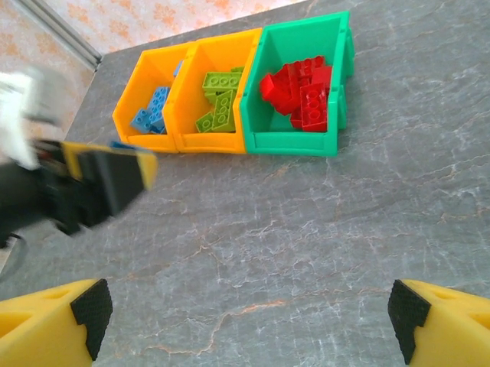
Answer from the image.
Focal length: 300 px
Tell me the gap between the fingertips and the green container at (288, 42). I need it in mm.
405 mm
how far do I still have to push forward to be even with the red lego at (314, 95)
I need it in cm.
32.4 cm
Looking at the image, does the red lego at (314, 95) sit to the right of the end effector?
yes
